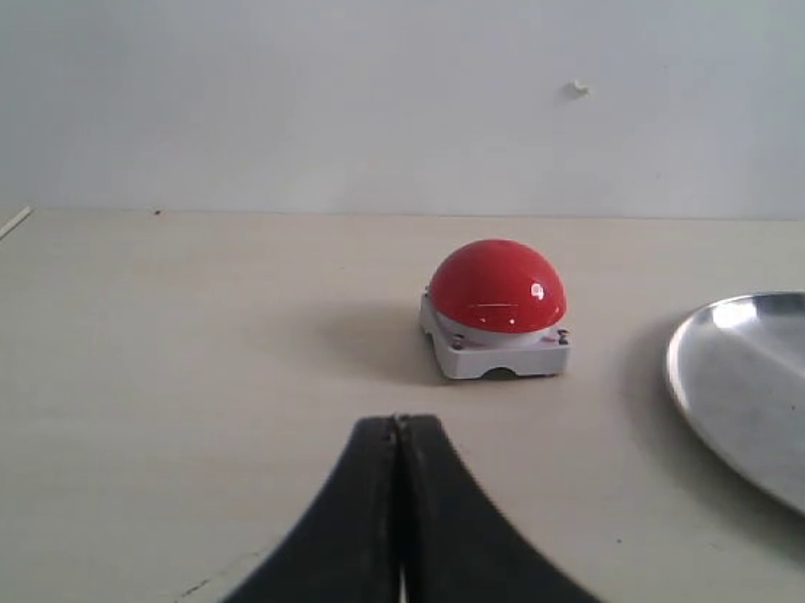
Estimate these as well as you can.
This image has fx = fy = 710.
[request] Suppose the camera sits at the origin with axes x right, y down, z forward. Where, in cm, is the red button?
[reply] (6.9, 0.4, 45.6)
